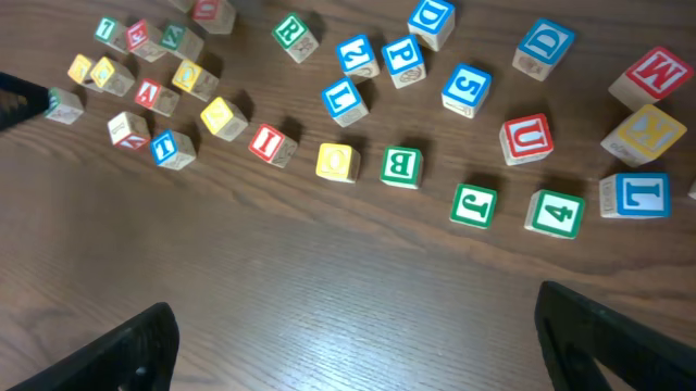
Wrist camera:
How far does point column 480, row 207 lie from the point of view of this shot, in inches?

10.7in.

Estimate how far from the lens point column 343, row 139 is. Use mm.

346mm.

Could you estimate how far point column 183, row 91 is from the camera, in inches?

16.3in.

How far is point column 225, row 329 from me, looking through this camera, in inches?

14.2in.

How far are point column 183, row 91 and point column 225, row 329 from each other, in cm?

27.5cm.

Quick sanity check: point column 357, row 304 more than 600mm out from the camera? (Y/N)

N.

